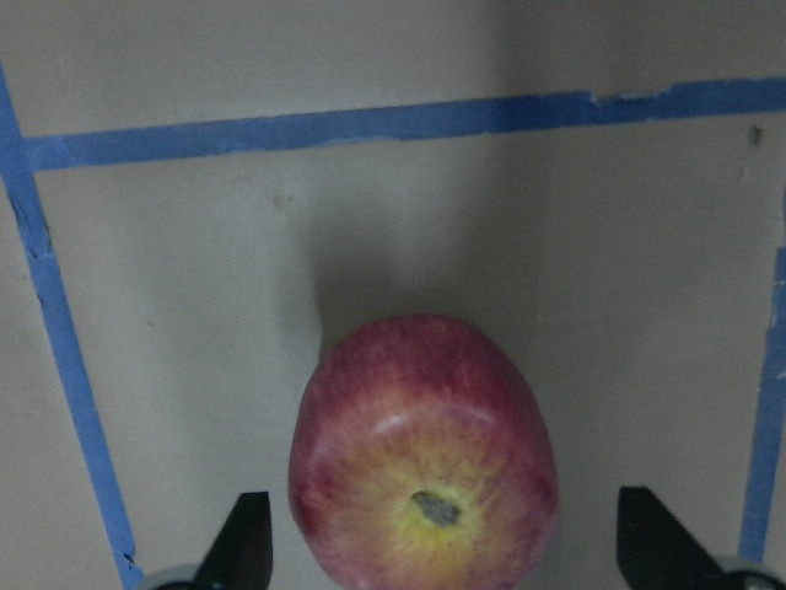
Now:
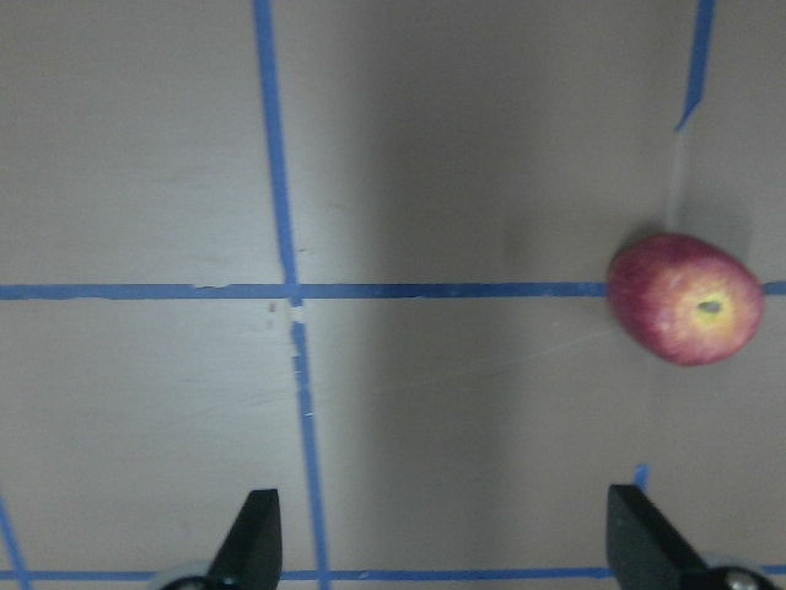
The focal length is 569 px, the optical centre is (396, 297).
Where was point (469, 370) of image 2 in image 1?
out of view
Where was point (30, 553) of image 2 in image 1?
out of view
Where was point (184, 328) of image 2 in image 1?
[555, 201]
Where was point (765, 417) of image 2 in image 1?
out of view
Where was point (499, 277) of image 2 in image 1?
out of view
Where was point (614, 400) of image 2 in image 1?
out of view
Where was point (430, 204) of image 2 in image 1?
out of view
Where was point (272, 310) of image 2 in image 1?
[757, 142]
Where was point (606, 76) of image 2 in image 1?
out of view
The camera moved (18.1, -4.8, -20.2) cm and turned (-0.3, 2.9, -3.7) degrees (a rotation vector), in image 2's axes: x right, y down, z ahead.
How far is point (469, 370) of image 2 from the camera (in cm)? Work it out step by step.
Match in image 1: out of view, so can't triangulate
Depth by eye ≈ 38.8 cm
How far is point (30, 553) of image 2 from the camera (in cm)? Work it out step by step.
Match in image 1: out of view, so can't triangulate
Depth by eye ≈ 44.3 cm
